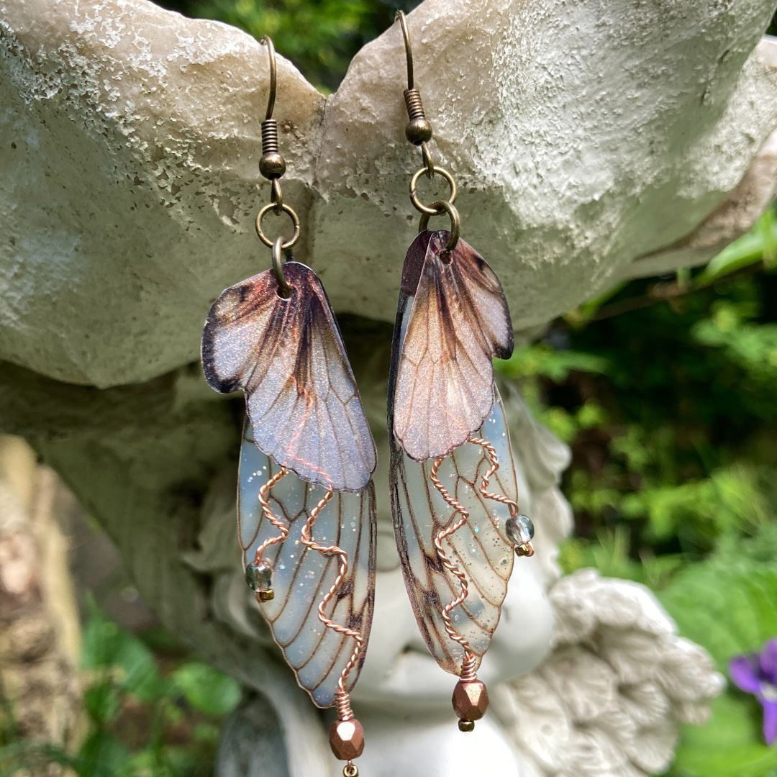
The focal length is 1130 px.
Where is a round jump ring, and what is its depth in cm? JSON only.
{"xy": [280, 268], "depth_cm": 12.5}
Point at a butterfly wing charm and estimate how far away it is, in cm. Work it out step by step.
Pixel: (301, 473)
Edges: (267, 271), (339, 716)
Size in the image = √((339 - 267)² + (716 - 271)²) = 451 px
True size ≈ 5.1 cm
Depth = focal length × true size / size in the image = 1130 × 5.1 / 451 = 12.8 cm
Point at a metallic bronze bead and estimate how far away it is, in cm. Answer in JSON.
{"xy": [470, 700], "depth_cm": 12.8}
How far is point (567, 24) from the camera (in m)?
0.13
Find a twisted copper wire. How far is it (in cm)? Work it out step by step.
Pixel: (324, 601)
Edges: (321, 497), (351, 718)
Size in the image = √((351 - 321)² + (718 - 497)²) = 223 px
True size ≈ 2.5 cm
Depth = focal length × true size / size in the image = 1130 × 2.5 / 223 = 12.7 cm
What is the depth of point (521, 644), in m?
0.16
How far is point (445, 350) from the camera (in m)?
0.13
